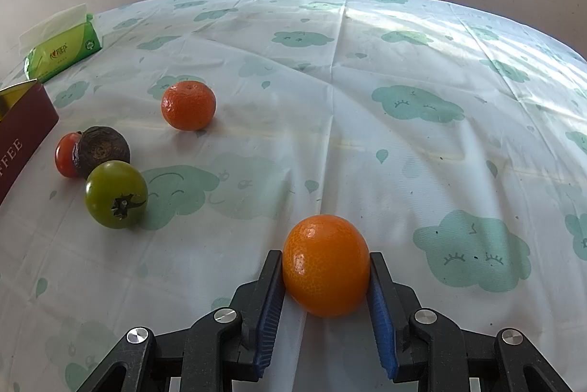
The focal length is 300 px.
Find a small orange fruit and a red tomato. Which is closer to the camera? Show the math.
Small orange fruit: pixel (326, 257), depth ≈ 10.1 cm
Red tomato: pixel (69, 173), depth ≈ 14.8 cm
Compare the depths: 10.1 < 14.8
Answer: small orange fruit
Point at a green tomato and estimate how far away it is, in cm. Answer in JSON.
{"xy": [115, 192], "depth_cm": 11.8}
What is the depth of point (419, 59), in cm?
26.3
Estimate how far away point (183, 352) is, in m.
0.065
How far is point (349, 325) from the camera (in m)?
0.111
